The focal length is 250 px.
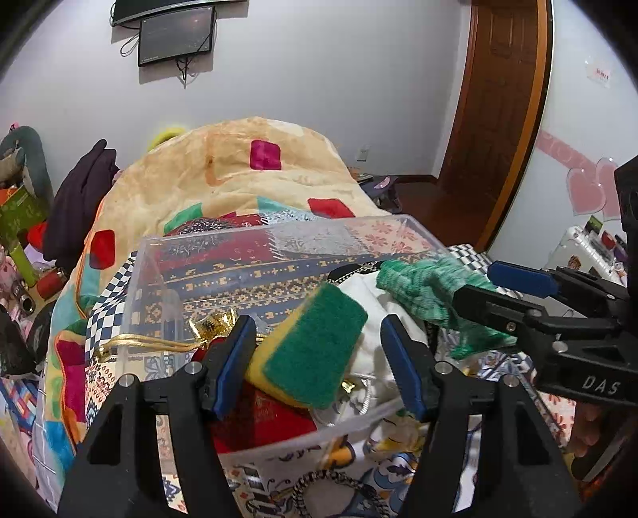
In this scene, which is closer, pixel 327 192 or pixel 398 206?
pixel 327 192

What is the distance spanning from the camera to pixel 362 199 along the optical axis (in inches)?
24.14

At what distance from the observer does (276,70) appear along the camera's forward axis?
106.7 centimetres

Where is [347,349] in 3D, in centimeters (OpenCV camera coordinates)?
(1.2, 4.1, 10.4)

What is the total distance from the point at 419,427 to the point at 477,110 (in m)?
2.185

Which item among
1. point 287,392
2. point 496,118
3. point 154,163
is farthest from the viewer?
point 496,118

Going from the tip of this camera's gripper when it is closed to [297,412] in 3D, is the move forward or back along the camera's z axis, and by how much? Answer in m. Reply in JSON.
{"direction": "back", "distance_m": 0.028}

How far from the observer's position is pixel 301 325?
0.342 ft

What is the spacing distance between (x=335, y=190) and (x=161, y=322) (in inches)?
20.62

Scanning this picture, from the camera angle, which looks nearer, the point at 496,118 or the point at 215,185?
the point at 215,185

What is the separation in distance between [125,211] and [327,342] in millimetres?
580

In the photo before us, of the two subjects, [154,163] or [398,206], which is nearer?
[154,163]

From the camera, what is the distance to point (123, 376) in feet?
0.201

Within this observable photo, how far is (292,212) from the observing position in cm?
42.1

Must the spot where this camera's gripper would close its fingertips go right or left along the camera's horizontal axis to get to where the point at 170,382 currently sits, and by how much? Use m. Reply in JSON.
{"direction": "left", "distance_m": 0.051}

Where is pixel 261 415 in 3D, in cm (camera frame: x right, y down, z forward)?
(-2.8, 7.6, 9.8)

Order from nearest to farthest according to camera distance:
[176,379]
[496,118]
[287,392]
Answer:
[176,379] < [287,392] < [496,118]

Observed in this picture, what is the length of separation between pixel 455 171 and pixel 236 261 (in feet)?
7.173

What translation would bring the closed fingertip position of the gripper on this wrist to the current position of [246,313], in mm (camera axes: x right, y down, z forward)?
(-66, 16, 82)

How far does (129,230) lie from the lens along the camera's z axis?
41.3 centimetres

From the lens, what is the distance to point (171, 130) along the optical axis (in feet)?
3.398

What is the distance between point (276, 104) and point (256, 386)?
1.480 metres

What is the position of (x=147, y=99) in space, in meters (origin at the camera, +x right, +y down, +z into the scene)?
(-0.914, -0.842, 0.854)

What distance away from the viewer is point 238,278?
0.780 feet

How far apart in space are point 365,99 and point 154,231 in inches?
60.94

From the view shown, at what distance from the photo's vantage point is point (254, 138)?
0.578m

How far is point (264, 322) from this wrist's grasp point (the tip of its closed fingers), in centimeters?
9.5
